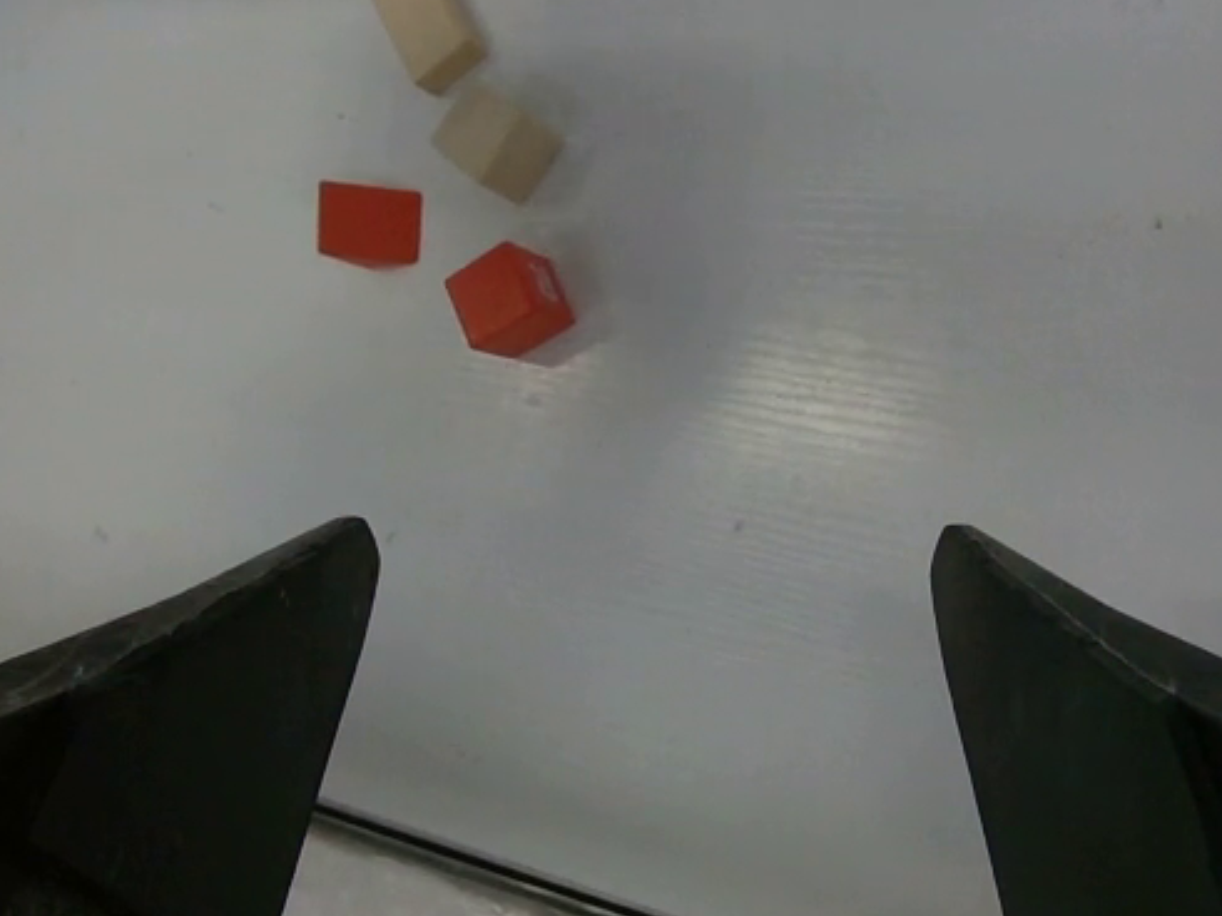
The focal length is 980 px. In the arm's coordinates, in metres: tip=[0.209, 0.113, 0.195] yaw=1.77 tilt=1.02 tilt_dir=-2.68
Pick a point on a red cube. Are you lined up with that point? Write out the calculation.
Red cube: pixel (511, 297)
Going straight down, the gripper lands at: (891, 531)
Error right in the image: about -0.124 m
Error up in the image: about 0.080 m
Image right, in the arm's axes = (cos(yaw), sin(yaw)) = (cos(1.77), sin(1.77)) = (-0.198, 0.980)
Image up, in the arm's axes = (-sin(yaw), cos(yaw)) = (-0.980, -0.198)
Move = error right * image right + error up * image up = -0.124 * (-0.198, 0.980) + 0.080 * (-0.980, -0.198) = (-0.054, -0.137) m
Target = tip + move = (0.209, 0.113) + (-0.054, -0.137) = (0.155, -0.024) m
Distance to move = sqrt((-0.054)^2 + (-0.137)^2) = 0.147 m
Lined up (within 0.02 m)? 0.147 >= 0.02, so no
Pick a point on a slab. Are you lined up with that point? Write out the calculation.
Slab: pixel (419, 11)
Going straight down, the gripper lands at: (891, 531)
Error right in the image: about -0.177 m
Error up in the image: about 0.201 m
Image right, in the arm's axes = (cos(yaw), sin(yaw)) = (cos(1.77), sin(1.77)) = (-0.198, 0.980)
Image up, in the arm's axes = (-sin(yaw), cos(yaw)) = (-0.980, -0.198)
Move = error right * image right + error up * image up = -0.177 * (-0.198, 0.980) + 0.201 * (-0.980, -0.198) = (-0.162, -0.213) m
Target = tip + move = (0.209, 0.113) + (-0.162, -0.213) = (0.047, -0.100) m
Distance to move = sqrt((-0.162)^2 + (-0.213)^2) = 0.268 m
Lined up (within 0.02 m)? 0.268 >= 0.02, so no
